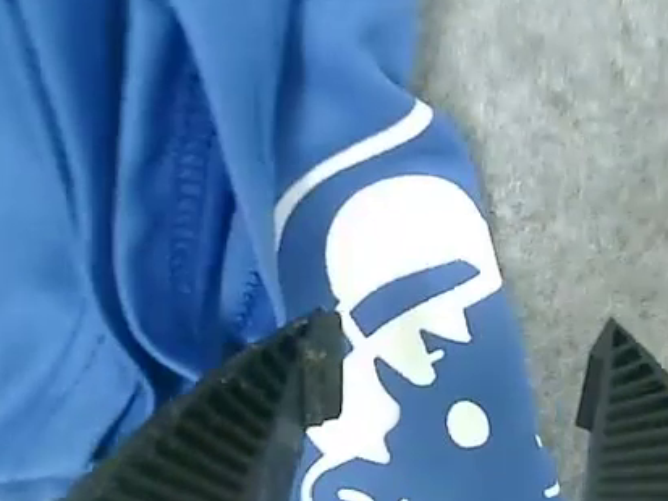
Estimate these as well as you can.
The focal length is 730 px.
### Would you say the blue shirt at x=52, y=70 lies more than 3 in from where the camera is? (Y/N)
Y

### Pixel x=500, y=112 — depth?
~6.6 in

### Estimate the real-world distance between pixel x=246, y=131 and the blue shirt at x=52, y=70.
~1.5 in

### Compared with pixel x=214, y=175, is pixel x=667, y=164 farther from the camera? (Y/N)
Y

### the depth at pixel x=246, y=131?
~5.5 in

### Give the depth of pixel x=521, y=249 relative to the camera.
~7.0 in

